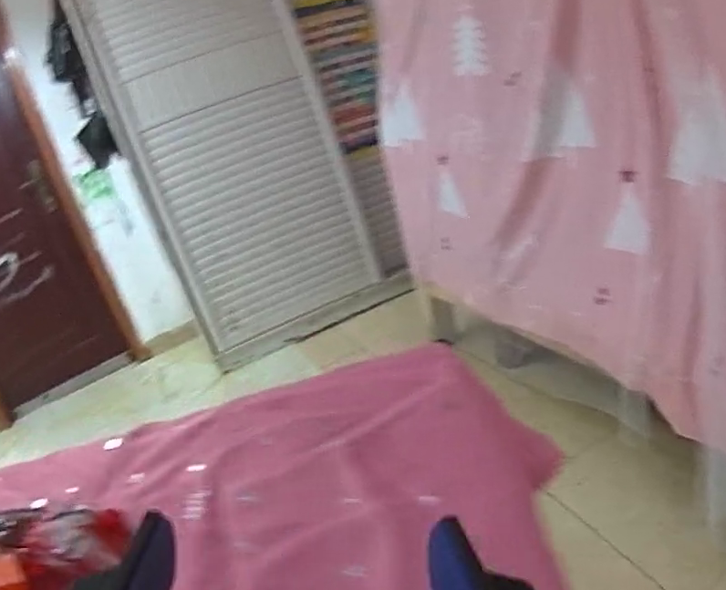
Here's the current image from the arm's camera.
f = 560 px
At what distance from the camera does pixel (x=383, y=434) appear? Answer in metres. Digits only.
0.30
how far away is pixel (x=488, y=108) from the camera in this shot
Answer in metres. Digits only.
1.31
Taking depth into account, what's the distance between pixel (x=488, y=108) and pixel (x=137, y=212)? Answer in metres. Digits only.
1.77
